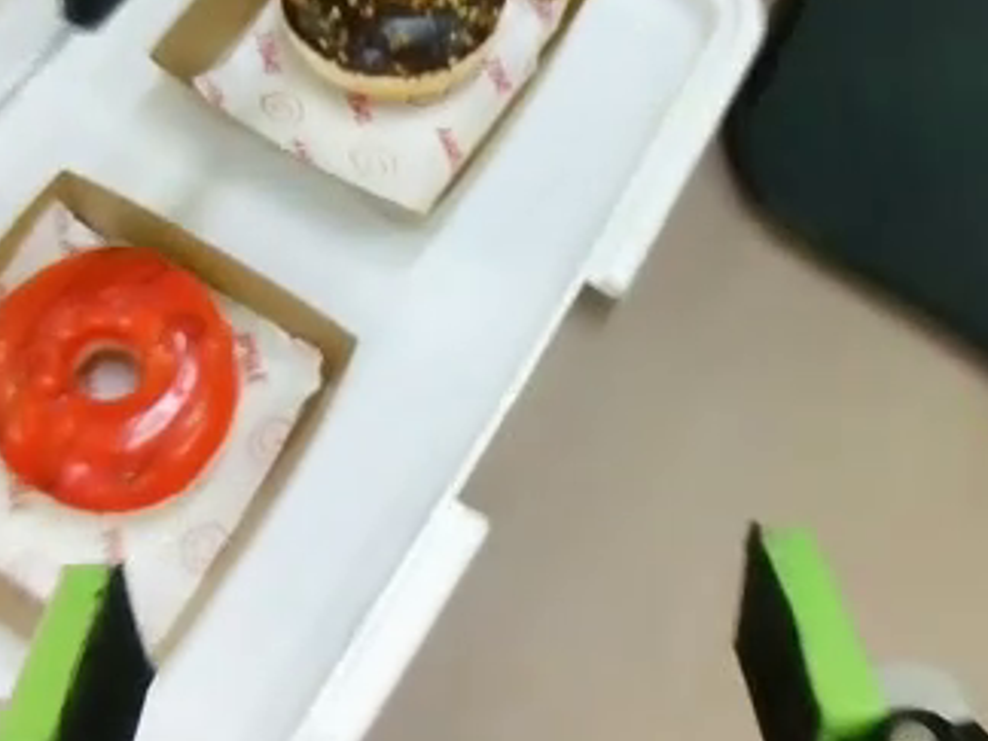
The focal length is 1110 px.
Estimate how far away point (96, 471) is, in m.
0.347
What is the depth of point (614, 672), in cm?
36.2
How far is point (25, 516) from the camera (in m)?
0.367
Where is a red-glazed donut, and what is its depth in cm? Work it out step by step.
Location: (126, 452)
Edge pixels: (48, 270), (171, 495)
Apparent span = √((171 − 48)² + (495 − 270)²) = 256 px
Actual span ≈ 8.8 cm
Depth = focal length × actual span / apparent span = 1110 × 8.8 / 256 = 38.2 cm
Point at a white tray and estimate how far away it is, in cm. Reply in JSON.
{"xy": [404, 282], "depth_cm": 41.9}
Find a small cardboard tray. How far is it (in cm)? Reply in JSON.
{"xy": [114, 214], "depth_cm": 39.8}
